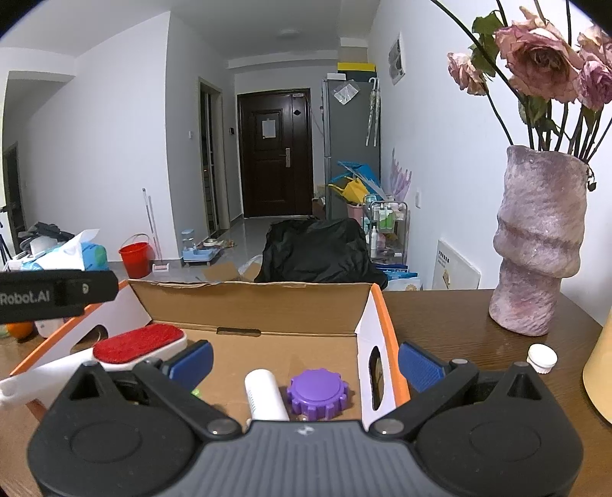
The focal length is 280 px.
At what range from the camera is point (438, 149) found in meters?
1.19

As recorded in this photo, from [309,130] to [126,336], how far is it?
449.9 centimetres

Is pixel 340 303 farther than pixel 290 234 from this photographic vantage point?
No

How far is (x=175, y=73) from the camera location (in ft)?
6.78

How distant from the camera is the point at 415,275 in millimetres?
1591

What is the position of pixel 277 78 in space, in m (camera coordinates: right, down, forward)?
(-0.466, -3.109, 3.683)

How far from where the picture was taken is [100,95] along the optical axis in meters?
1.89

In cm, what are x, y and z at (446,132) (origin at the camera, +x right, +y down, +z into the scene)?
(63.1, -65.1, 105.7)

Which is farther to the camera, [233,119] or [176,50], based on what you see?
[233,119]

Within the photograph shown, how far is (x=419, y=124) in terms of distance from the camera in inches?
55.32

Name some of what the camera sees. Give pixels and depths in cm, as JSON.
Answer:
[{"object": "purple knobbed lid", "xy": [318, 392], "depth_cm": 23.0}, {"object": "vase", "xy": [539, 245], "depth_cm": 24.8}, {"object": "white cylinder", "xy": [265, 394], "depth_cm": 21.6}, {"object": "lint brush", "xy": [140, 342], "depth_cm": 24.5}, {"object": "small white cap", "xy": [541, 358], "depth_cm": 23.1}]

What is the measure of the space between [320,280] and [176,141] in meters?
2.15

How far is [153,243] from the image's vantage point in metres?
2.53

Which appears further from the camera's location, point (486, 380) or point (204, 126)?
point (204, 126)

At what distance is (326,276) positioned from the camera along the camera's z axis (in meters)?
1.38

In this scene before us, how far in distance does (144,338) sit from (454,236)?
1.19 metres

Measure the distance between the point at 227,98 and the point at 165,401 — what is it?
458.1 centimetres

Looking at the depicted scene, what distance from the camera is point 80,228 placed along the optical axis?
2460 millimetres
